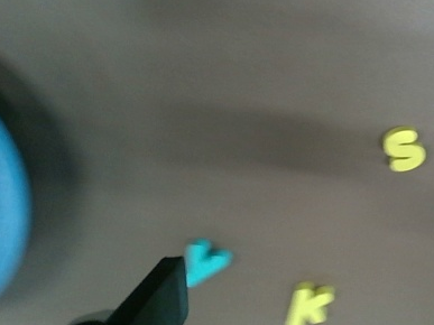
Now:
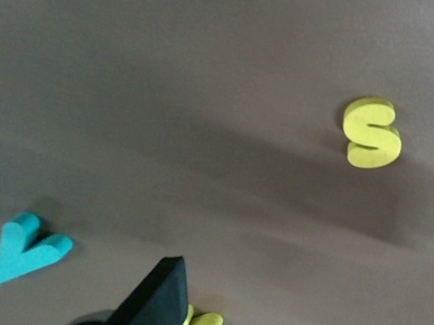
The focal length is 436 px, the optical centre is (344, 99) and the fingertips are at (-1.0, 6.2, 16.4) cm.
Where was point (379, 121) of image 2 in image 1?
[407, 141]
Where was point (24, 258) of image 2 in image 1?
[205, 266]
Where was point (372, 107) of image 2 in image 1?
[401, 132]
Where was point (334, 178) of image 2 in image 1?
[384, 181]
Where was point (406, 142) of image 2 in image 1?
[427, 150]
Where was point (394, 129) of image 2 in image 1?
[419, 143]
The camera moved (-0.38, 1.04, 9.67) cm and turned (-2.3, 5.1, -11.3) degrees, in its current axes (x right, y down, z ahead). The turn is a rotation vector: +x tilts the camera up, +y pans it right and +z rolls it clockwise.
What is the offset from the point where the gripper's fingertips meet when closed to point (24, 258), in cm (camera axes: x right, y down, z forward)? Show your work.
Match in image 1: (205, 266)
Lens distortion: small
Without the rotation = (205, 266) rotated by (2.3, -5.1, 11.3) degrees = (134, 217)
Parallax in x = 134 - 24 = 110 px
Pixels from centre = 134 - 344 = -210 px
Depth = (focal length * move right - pixels from centre * move ahead) / parallax = (436 * (-0.38) - (-210) * 9.67) / 110 = (-165.68 - (-2030.7)) / 110 = 1865.02 / 110 = 17.0 cm
Right of the camera ≈ -12.7 cm
Down from the camera ≈ 6.3 cm
From the fingertips = (right, down, depth) - fingertips = (-12.7, 6.3, 17.0) - (-1.0, 6.2, 16.4) = (-11.7, 0.1, 0.6) cm
If I closed now, would that point be between the fingertips? no
